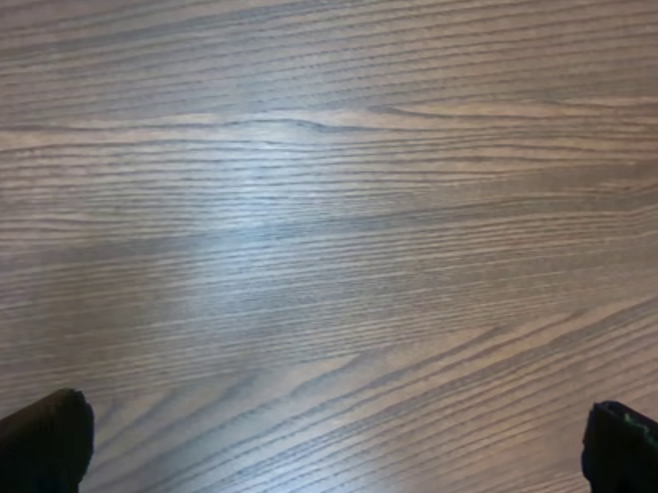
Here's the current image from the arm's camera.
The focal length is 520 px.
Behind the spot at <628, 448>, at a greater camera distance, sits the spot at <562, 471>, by 312mm.
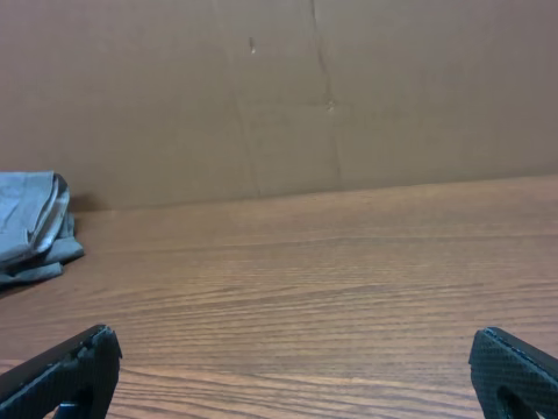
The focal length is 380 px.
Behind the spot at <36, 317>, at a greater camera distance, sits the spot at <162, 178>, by 240mm.
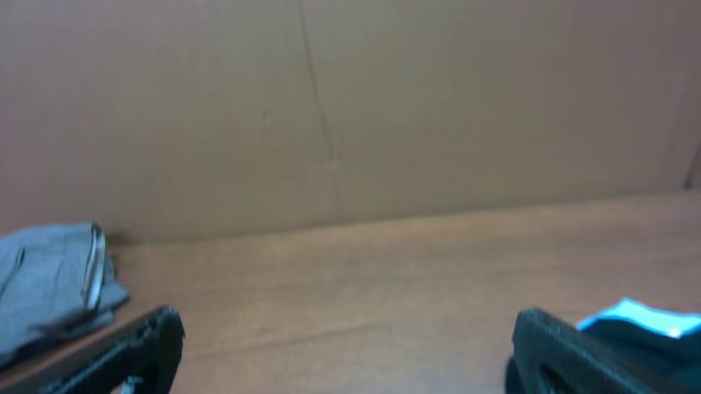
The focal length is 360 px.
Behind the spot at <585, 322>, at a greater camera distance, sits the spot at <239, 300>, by 147mm.
